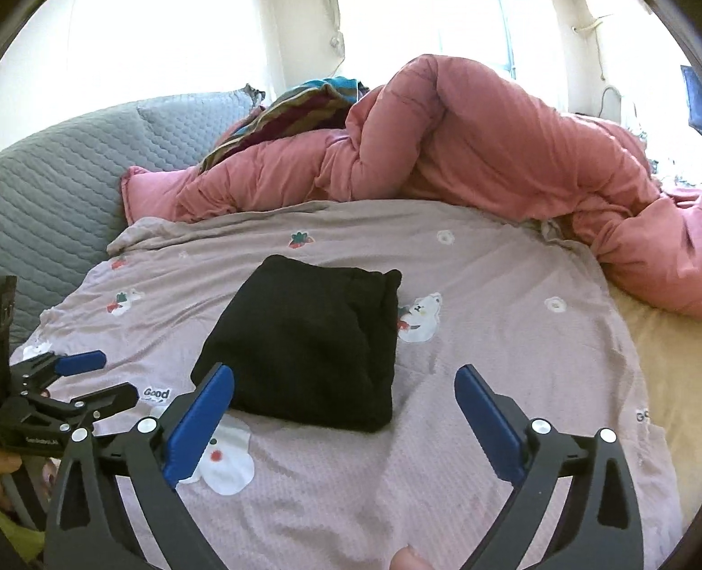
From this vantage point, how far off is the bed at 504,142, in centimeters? Maybe 37.7 cm.
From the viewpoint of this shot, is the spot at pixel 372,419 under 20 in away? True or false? true
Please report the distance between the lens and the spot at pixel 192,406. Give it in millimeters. Maybe 74 mm.
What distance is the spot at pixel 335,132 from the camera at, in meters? I'd say 0.634 m.
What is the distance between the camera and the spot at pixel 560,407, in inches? 7.8 in, roughly.
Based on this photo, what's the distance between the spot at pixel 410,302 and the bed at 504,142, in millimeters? Estimated: 323 mm.
